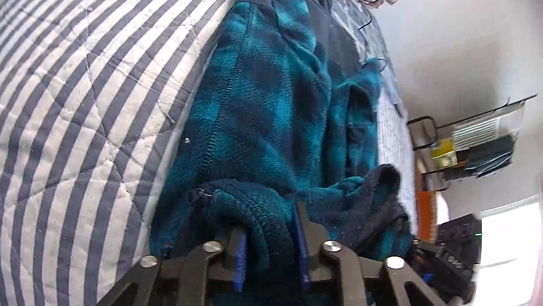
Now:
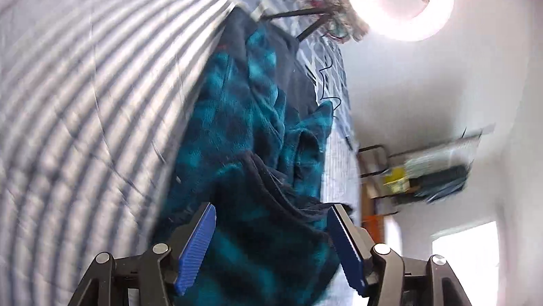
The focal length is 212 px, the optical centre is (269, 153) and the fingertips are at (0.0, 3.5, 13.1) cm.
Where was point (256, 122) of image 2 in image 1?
[293, 68]
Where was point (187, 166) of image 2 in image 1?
[201, 121]
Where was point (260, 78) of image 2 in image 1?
[292, 25]
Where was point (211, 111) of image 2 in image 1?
[233, 56]
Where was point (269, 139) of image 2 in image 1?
[313, 88]
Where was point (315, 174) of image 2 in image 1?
[371, 137]
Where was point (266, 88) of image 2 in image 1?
[302, 34]
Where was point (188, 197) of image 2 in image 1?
[201, 162]
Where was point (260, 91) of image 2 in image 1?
[294, 37]
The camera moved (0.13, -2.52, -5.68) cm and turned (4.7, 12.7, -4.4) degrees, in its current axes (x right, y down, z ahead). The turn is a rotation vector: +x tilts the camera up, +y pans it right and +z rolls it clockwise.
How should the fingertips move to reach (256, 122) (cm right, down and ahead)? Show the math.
Same point in image 1: (293, 68)
Lens distortion: too large to triangulate
Depth ≈ 25.1 cm
Right of the camera = (x − centre x) × depth / focal length = (256 − 269) × 25.1 / 212 = -1.5 cm
Down from the camera = (y − centre y) × depth / focal length = (122 − 153) × 25.1 / 212 = -3.7 cm
From the fingertips = (right, down, depth) − fingertips = (-1.5, -3.7, 25.1) − (0.0, 3.5, 13.1) = (-1.5, -7.2, 12.0) cm
Would the fingertips close on that exact spot? no
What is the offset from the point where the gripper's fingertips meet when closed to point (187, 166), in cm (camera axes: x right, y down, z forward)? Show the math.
Same point in image 1: (201, 121)
Lens distortion: small
With the camera's turn undone = (201, 121) rotated by (-4.7, -12.7, 4.4) degrees = (148, 129)
Parallax in x = 148 − 187 = -39 px
Pixels from centre = 148 − 269 = -121 px
Depth = (focal length × move right − pixels from centre × move ahead) / parallax = (212 × 0.13 − (-121) × (-5.68)) / (-39) = (27.56 − 687.28) / (-39) = -659.72 / (-39) = 16.9 cm
Right of the camera ≈ -6.9 cm
Down from the camera ≈ 1.1 cm
From the fingertips = (right, down, depth) − fingertips = (-6.9, 1.1, 16.9) − (0.0, 3.5, 13.1) = (-6.9, -2.4, 3.8) cm
Would the fingertips close on that exact spot? no
